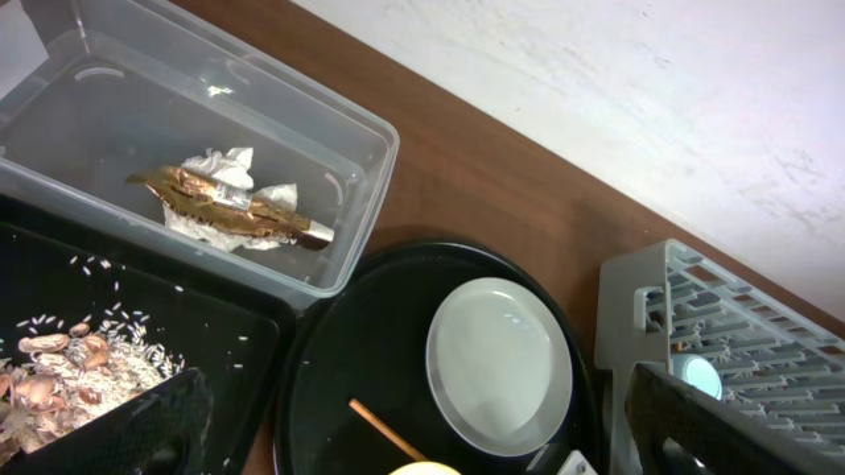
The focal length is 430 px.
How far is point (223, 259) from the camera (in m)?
0.323
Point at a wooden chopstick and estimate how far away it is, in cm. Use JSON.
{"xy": [357, 404], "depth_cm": 40.8}
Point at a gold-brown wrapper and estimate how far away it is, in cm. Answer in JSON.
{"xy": [201, 198], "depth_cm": 36.4}
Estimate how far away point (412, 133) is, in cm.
56.3
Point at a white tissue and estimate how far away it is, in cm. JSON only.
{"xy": [225, 166], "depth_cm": 38.2}
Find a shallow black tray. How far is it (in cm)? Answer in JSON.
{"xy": [357, 358], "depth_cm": 42.4}
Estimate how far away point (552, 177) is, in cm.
64.8
